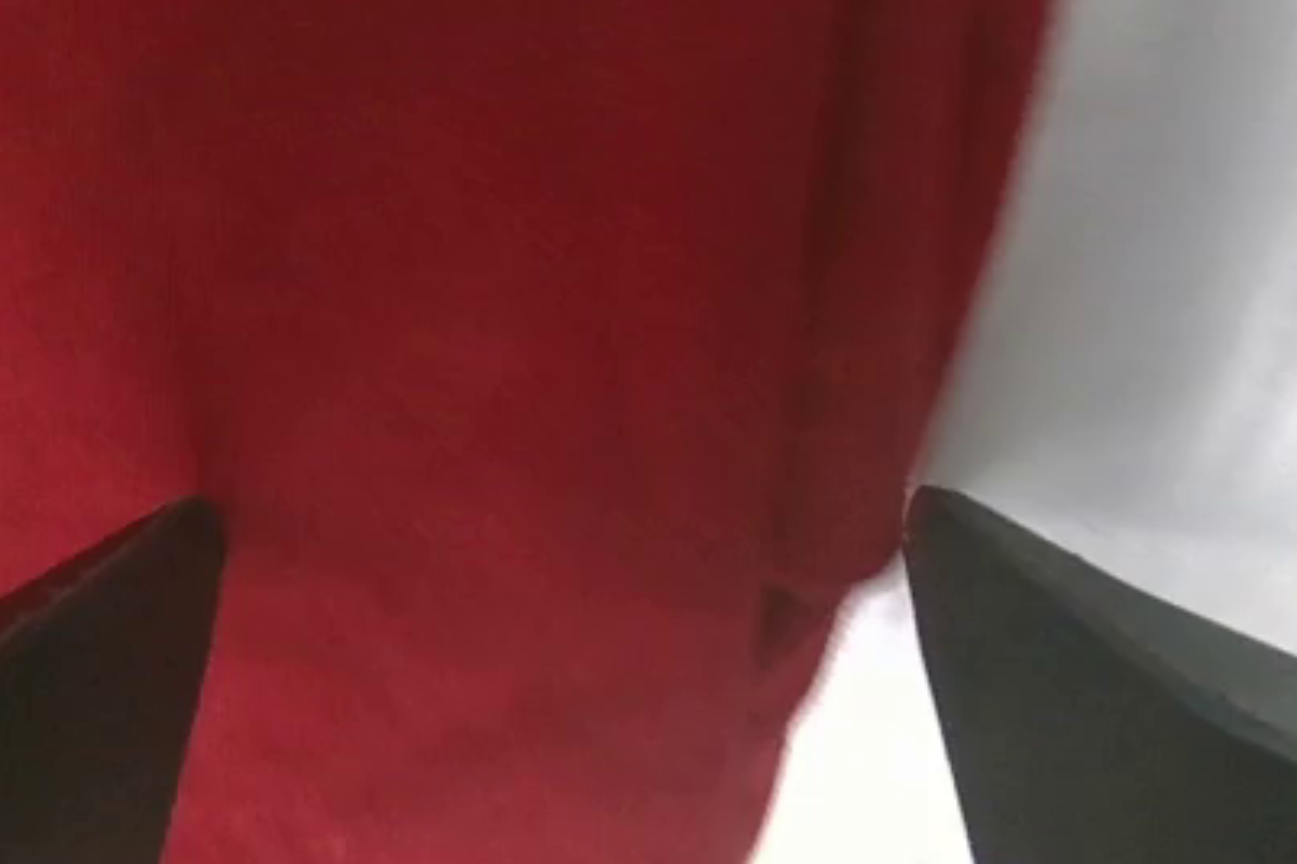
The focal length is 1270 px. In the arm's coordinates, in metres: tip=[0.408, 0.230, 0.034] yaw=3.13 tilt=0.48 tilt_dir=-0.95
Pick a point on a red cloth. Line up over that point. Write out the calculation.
Red cloth: at (389, 69)
Going straight down, the gripper lands at: (570, 503)
Offset right in the picture: about -0.018 m
Offset up in the picture: about 0.053 m
Picture right, in the arm's axes = (cos(yaw), sin(yaw)) = (cos(3.13), sin(3.13)) = (-1.000, 0.012)
Picture up, in the arm's axes = (-sin(yaw), cos(yaw)) = (-0.012, -1.000)
Move = offset right * picture right + offset up * picture up = -0.018 * (-1.000, 0.012) + 0.053 * (-0.012, -1.000) = (0.017, -0.053) m
Goal = tip + move = (0.408, 0.230) + (0.017, -0.053) = (0.425, 0.177) m
Length of the move = sqrt(0.017^2 + (-0.053)^2) = 0.056 m
Lined up before the move (within 0.02 m)? 0.056 >= 0.02, so no
